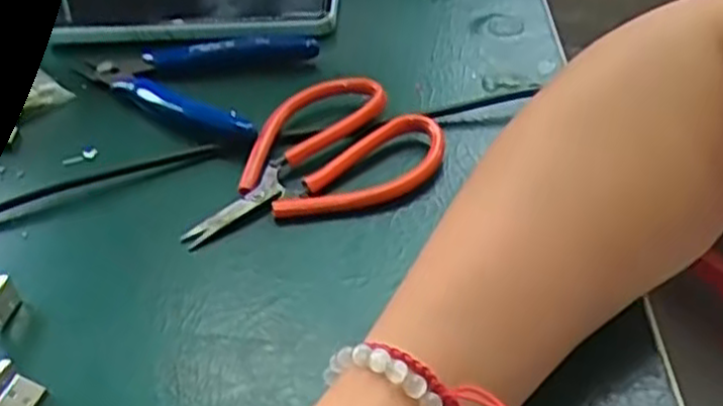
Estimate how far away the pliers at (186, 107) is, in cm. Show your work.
Edge pixels: (94, 79), (319, 49)
Physical size across the line of sight ≈ 11.4 cm
Size in pixels = √((319 - 94)² + (79 - 49)²) = 227 px
Focal length ≈ 770 px
Distance = focal length × physical size / size in pixels = 770 × 11.4 / 227 = 38.7 cm
